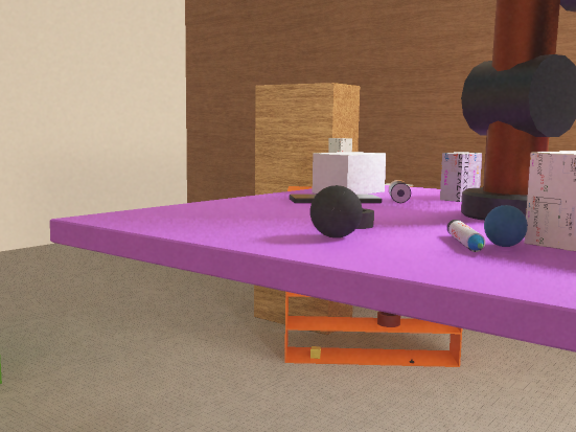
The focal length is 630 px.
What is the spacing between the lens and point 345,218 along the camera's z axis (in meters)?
0.657

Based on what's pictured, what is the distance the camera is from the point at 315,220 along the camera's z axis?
671mm

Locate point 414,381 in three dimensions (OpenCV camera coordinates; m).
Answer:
(0.514, 0.672, 2.550)

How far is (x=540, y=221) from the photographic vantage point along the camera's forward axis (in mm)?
652

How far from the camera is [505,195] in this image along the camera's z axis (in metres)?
0.826

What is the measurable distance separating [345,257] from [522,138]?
1.234 feet

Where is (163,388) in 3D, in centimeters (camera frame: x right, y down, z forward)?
(-48.3, 67.0, 245.2)

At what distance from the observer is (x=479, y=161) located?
3.535 feet

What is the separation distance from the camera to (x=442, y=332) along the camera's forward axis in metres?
2.691

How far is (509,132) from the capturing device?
82.7 cm

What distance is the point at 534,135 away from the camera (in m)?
0.819

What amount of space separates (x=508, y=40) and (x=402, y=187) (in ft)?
0.931

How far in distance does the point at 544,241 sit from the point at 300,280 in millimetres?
271

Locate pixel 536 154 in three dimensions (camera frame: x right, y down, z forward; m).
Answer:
(0.257, -0.064, 0.649)

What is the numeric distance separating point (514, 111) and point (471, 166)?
0.263m

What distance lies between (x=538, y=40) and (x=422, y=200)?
338mm

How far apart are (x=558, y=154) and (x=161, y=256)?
42.1 cm

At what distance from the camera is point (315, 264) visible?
1.814ft
